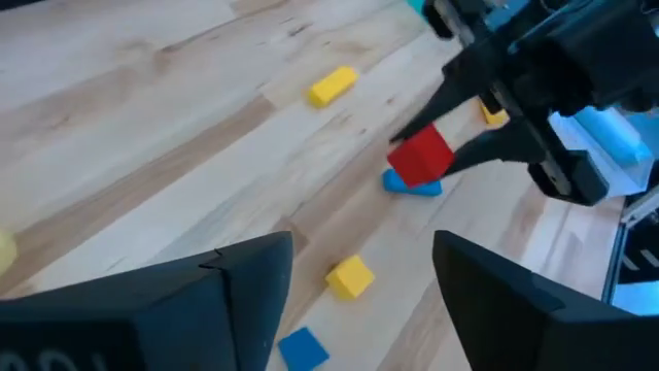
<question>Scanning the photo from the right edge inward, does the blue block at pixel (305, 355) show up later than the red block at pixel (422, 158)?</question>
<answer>yes</answer>
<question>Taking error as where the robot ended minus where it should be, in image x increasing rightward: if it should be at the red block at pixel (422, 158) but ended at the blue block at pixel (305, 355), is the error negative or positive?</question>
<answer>negative</answer>
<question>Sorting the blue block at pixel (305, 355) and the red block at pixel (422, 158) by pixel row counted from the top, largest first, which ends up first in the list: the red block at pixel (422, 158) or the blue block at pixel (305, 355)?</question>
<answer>the blue block</answer>
